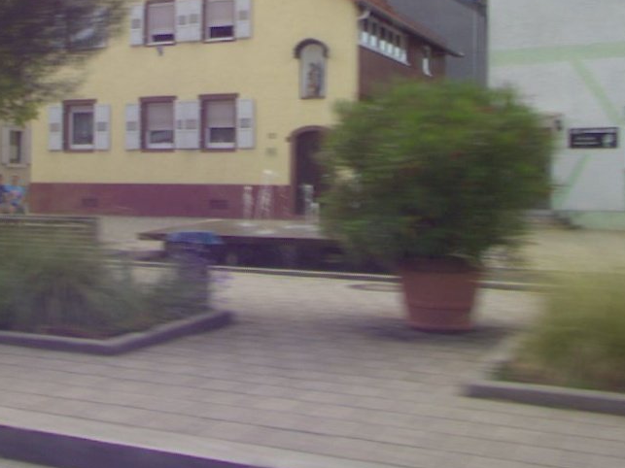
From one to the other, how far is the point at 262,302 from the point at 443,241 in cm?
254

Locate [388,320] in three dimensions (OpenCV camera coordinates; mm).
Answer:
(630, 722, 8652)

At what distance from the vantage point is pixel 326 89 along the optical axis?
86.4 feet

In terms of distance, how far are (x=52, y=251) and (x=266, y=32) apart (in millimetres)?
20342

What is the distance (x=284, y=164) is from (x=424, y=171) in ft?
62.9

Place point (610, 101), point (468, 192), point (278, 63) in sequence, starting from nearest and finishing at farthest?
point (468, 192)
point (610, 101)
point (278, 63)

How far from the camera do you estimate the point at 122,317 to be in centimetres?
730

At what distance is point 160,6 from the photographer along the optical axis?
92.2 ft

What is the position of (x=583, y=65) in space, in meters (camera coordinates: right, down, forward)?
(6.75, -4.16, 25.27)

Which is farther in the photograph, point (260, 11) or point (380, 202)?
point (260, 11)

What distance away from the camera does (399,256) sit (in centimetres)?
796

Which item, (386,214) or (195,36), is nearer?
(386,214)

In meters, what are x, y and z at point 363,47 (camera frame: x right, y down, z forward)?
(1.44, -5.30, 28.25)

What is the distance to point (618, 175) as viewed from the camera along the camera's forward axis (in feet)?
81.9

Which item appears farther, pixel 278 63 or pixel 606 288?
pixel 278 63

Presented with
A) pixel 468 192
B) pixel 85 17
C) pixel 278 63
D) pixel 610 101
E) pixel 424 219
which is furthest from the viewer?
pixel 278 63

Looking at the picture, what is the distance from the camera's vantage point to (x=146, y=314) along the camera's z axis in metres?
7.19

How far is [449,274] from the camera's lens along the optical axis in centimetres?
796

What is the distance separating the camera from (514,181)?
779 centimetres

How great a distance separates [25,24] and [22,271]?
2.43m

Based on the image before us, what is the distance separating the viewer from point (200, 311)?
7.88 metres

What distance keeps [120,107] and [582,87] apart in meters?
13.1

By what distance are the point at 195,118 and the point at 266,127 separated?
2220mm
